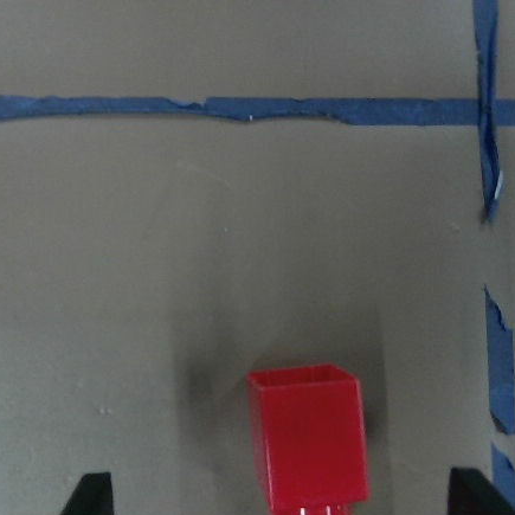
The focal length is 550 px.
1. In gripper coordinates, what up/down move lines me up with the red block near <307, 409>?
0.8 inches up
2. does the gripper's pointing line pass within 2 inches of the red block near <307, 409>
Yes
